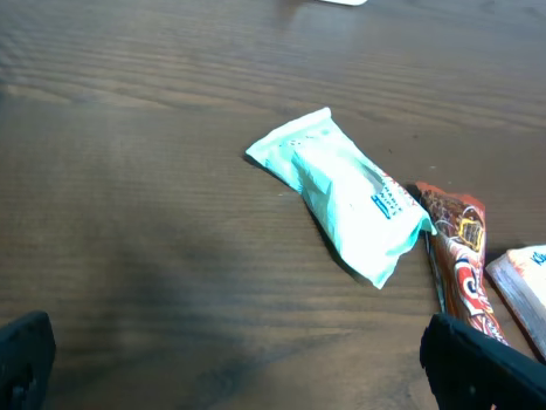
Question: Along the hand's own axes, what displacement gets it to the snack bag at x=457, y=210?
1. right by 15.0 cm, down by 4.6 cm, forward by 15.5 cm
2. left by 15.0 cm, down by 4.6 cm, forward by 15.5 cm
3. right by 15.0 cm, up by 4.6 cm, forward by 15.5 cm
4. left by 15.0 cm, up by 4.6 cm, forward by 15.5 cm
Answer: 1

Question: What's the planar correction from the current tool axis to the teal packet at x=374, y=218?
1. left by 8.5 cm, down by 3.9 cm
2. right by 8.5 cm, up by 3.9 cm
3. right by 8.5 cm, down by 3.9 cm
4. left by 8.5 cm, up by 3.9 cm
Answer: 3

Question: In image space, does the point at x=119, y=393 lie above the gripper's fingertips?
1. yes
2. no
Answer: 2

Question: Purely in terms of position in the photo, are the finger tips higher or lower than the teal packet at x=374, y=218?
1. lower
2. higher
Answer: 1

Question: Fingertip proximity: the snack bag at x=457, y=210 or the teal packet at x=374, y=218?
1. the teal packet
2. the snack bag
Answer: 1

